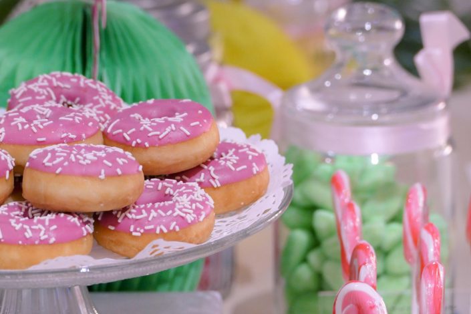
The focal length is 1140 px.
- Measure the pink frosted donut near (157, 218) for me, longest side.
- It's about 73 millimetres long.
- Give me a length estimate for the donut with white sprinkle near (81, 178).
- around 71 millimetres
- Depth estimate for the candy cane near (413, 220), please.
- About 763 millimetres from the camera.
